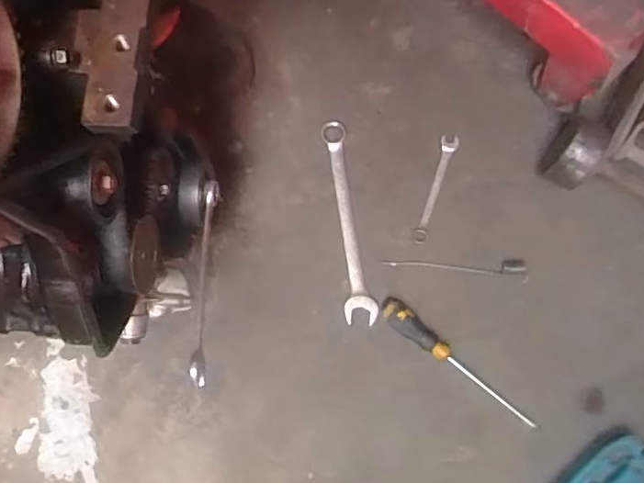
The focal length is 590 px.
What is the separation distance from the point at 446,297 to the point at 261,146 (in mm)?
333

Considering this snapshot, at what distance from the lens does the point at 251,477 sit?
76.7cm

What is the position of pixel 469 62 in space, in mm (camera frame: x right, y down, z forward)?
(218, -263, 875)

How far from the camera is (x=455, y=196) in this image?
832mm

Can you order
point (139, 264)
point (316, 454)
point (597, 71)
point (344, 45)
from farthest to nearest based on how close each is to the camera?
point (344, 45), point (316, 454), point (597, 71), point (139, 264)

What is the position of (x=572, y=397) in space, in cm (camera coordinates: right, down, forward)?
(33.2, 20.6, 78.8)

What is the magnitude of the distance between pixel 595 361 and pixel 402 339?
25.9 cm

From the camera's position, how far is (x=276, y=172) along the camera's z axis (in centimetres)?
83.5

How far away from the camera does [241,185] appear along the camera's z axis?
835 millimetres

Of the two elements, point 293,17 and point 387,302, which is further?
point 293,17

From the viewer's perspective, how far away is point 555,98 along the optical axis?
0.811 m

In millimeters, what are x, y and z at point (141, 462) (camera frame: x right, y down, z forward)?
(-232, 285, 762)

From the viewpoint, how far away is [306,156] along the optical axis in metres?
0.840

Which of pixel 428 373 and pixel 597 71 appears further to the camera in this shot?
pixel 428 373

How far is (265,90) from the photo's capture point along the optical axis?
86.2 centimetres

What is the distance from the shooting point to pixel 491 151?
0.848 m

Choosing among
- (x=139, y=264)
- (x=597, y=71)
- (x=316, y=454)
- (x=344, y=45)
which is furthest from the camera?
(x=344, y=45)

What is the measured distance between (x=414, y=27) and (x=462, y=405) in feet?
1.802

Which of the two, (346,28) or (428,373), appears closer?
(428,373)

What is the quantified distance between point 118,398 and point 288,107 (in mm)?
464

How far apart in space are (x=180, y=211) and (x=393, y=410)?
39.2 centimetres

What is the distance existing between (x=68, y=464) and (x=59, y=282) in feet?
1.466

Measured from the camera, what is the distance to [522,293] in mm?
807
